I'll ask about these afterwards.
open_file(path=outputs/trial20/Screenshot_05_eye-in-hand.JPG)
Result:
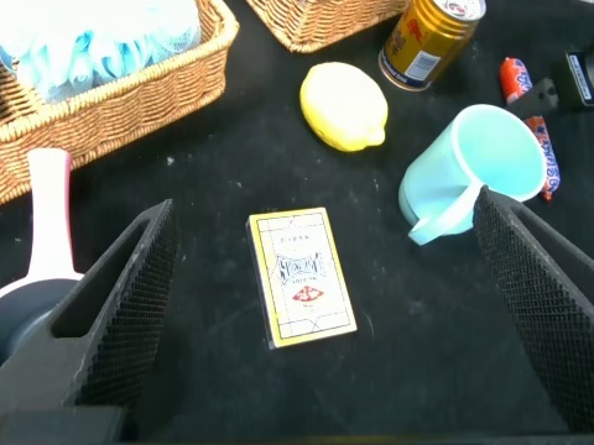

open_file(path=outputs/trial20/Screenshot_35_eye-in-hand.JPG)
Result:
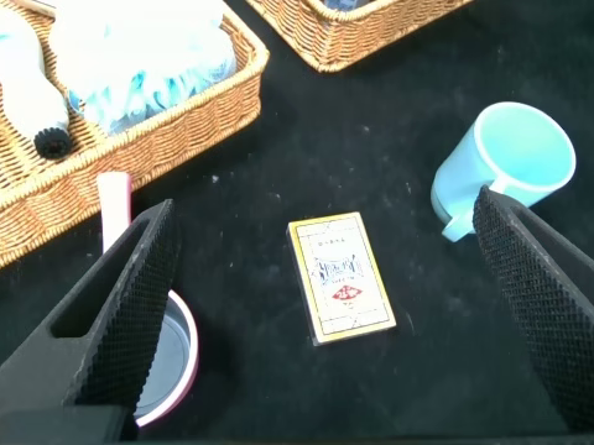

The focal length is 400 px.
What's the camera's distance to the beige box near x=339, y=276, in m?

0.309

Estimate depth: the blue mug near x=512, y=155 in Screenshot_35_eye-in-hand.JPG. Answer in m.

0.335

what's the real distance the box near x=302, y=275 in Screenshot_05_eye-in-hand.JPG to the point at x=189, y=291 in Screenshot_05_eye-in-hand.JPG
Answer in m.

0.081

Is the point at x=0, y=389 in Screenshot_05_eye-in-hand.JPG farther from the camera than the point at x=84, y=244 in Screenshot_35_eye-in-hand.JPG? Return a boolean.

false

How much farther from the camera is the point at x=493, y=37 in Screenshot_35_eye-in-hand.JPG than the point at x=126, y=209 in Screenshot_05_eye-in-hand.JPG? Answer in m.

0.200

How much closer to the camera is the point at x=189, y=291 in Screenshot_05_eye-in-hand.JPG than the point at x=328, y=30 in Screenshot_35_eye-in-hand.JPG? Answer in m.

0.100

